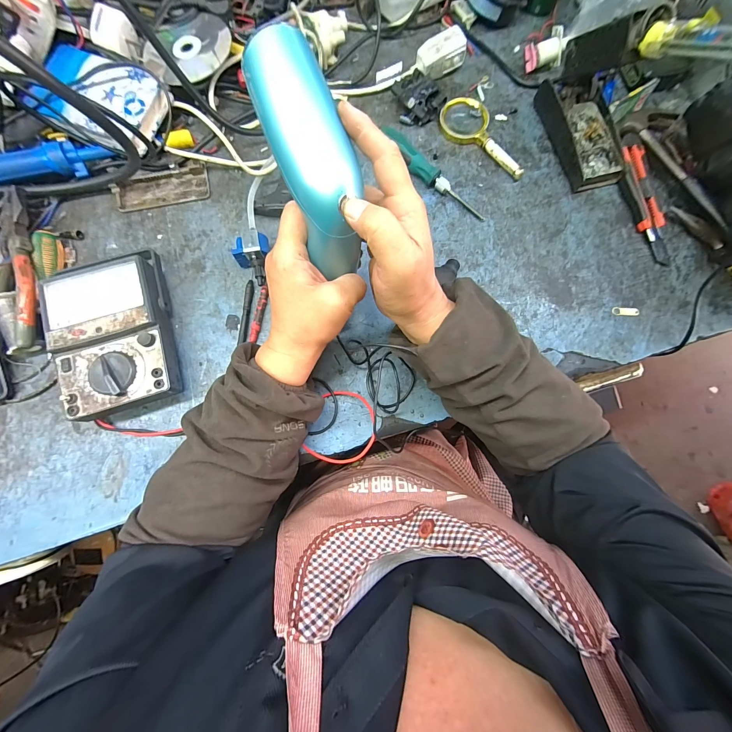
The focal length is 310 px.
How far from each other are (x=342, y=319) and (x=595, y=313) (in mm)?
344

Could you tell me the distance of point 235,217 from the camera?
0.419m

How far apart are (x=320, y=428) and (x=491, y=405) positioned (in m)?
0.191

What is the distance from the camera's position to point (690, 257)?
1.380 ft

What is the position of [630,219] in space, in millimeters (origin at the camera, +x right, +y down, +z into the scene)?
(366, -202, 428)

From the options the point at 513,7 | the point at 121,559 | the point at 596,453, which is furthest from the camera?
the point at 513,7

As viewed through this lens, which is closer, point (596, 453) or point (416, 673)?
point (416, 673)

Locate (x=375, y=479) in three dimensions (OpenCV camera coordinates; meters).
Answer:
(0.011, 0.130, 0.353)

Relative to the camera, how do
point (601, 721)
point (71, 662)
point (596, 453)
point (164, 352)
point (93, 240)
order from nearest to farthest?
point (601, 721), point (71, 662), point (596, 453), point (164, 352), point (93, 240)

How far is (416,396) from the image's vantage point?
0.375m

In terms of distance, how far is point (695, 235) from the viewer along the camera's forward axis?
1.390 feet

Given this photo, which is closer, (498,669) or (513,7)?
(498,669)

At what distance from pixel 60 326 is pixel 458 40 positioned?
0.628 m

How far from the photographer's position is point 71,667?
0.569ft

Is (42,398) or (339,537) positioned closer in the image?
(339,537)

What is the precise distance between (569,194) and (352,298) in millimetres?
388

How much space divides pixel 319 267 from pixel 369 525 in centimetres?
23.8

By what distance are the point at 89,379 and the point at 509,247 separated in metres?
0.525

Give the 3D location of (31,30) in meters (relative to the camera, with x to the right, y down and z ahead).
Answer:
(-0.400, -0.401, 0.369)

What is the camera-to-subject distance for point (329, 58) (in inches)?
17.93

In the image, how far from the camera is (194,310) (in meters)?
0.392

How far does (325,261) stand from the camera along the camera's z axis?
10.82 inches

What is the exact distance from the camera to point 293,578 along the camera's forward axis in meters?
0.227
